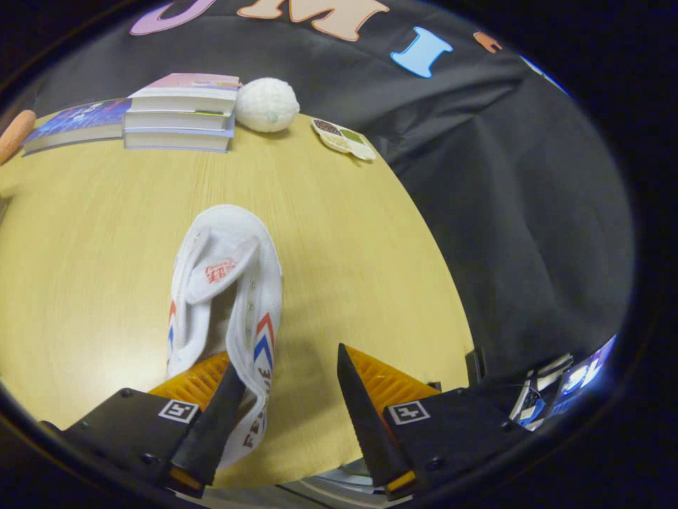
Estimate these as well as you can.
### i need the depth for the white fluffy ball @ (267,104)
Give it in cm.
29.2 centimeters

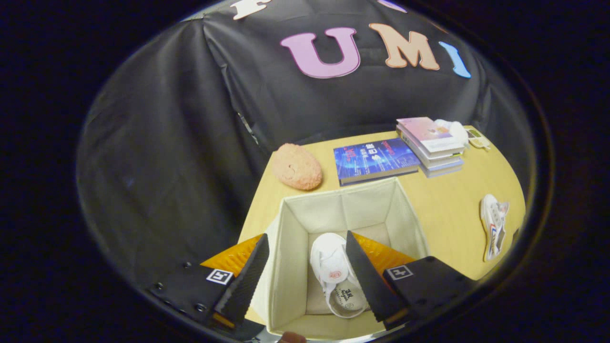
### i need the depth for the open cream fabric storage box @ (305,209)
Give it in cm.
27.1 centimeters

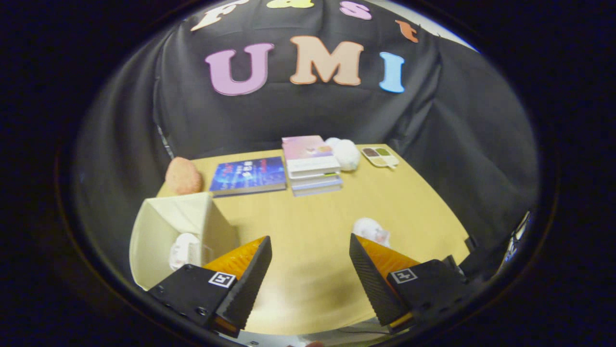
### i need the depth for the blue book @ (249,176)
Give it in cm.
49.2 centimeters

